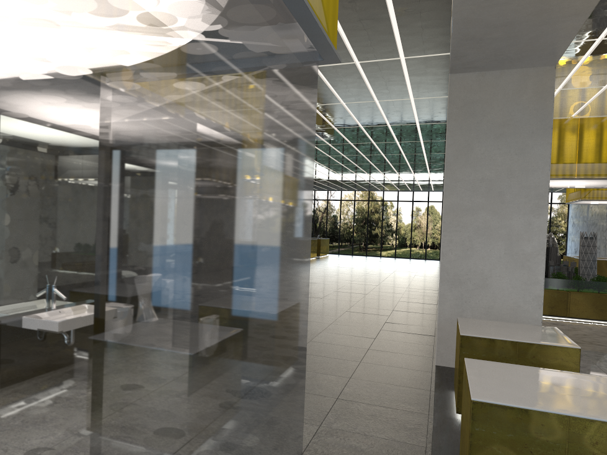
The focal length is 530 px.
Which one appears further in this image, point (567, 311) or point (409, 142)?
point (409, 142)

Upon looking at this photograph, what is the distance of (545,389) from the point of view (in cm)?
514

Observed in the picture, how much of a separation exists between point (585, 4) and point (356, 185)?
3629 centimetres

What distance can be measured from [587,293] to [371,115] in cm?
812

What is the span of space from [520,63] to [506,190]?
2143mm

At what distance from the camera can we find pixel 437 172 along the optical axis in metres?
33.1

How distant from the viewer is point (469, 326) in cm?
821

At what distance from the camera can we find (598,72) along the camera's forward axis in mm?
12754

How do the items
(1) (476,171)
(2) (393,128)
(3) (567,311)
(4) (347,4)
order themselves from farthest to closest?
(2) (393,128), (3) (567,311), (1) (476,171), (4) (347,4)

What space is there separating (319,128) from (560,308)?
913 centimetres

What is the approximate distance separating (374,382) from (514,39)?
5.63 meters

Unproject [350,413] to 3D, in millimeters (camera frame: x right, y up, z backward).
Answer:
(588, -2493, -7389)

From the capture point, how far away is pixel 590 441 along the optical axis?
4468 mm

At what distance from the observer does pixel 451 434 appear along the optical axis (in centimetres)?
705

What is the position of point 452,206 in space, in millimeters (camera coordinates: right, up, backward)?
(2627, 384, -10570)

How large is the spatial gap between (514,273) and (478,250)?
0.66 m

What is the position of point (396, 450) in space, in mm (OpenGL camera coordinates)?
(999, -2512, -6296)

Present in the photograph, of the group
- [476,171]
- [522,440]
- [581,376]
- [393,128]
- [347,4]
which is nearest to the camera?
[522,440]

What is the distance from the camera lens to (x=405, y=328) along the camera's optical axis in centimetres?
1421

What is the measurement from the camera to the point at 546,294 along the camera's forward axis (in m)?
18.0

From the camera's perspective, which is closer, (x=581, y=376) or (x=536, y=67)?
(x=581, y=376)

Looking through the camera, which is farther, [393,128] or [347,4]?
[393,128]

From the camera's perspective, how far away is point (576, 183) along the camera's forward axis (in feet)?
62.1
